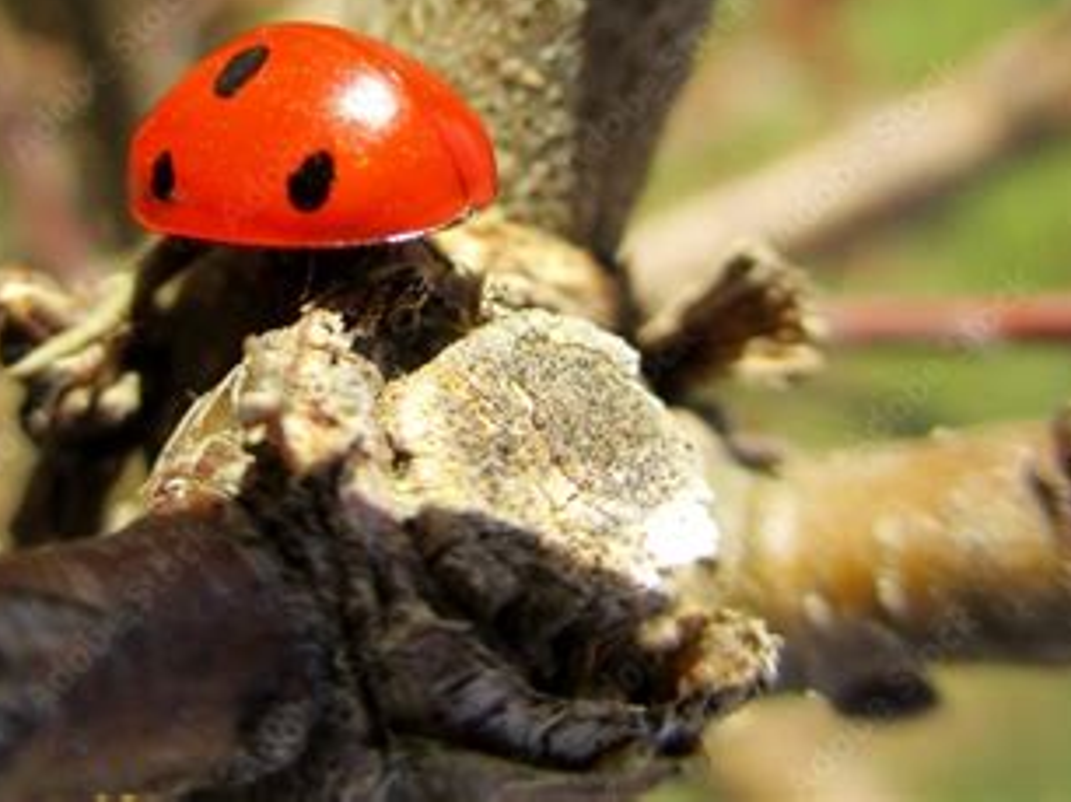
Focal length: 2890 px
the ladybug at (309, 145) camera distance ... 6 centimeters
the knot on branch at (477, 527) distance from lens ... 5 centimeters
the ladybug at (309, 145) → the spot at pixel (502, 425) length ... 1 centimeter
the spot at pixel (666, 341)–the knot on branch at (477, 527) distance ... 1 centimeter
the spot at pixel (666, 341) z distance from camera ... 6 centimeters
